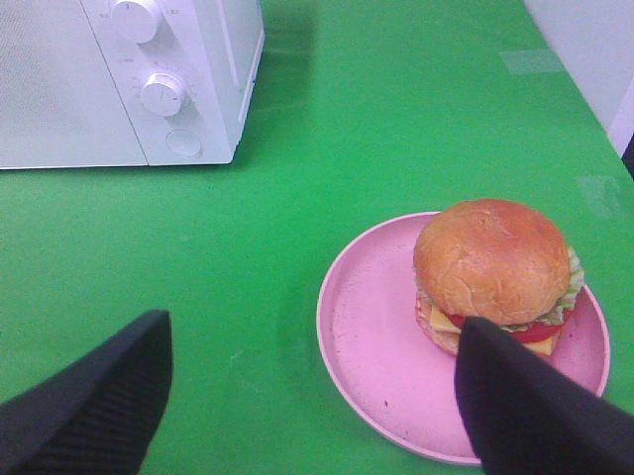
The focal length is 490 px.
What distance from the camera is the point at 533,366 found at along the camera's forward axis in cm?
9.9

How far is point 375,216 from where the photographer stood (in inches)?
18.79

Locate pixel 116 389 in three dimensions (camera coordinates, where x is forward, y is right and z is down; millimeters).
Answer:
(82, -33, 28)

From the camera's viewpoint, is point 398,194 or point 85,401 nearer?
point 85,401

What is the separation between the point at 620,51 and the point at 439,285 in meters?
0.387

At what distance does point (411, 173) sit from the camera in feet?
1.685

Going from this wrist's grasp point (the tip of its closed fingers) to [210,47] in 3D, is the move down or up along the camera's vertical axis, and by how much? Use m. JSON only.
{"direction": "up", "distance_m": 0.188}

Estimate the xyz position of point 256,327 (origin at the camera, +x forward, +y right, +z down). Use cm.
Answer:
(40.4, -5.0, 8.8)

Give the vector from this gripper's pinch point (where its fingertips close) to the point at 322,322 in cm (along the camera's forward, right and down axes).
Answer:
(24.7, 0.3, 4.5)

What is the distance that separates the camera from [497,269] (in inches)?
10.79

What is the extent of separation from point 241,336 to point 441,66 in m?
0.441

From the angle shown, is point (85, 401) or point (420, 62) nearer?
point (85, 401)

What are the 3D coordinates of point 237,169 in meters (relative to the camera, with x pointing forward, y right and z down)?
(0.541, -0.088, -0.055)

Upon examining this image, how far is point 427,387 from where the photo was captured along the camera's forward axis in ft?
1.140

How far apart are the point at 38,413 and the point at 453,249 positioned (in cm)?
24.9

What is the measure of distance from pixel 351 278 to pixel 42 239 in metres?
0.315

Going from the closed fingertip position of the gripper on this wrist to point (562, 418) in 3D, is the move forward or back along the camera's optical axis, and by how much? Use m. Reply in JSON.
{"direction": "back", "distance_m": 0.037}

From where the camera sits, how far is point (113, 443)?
3.28 inches

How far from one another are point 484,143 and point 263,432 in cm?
36.8

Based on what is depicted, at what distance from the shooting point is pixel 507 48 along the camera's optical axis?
657 mm

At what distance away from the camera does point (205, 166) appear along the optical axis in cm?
55.0

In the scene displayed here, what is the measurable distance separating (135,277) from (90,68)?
0.195 m

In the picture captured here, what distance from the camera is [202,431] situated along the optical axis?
1.150ft

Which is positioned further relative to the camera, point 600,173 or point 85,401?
point 600,173

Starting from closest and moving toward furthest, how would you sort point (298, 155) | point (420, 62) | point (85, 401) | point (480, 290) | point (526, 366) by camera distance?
1. point (85, 401)
2. point (526, 366)
3. point (480, 290)
4. point (298, 155)
5. point (420, 62)

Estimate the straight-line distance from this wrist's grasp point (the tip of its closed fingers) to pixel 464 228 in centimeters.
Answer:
19.3

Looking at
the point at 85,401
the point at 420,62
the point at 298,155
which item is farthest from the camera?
the point at 420,62
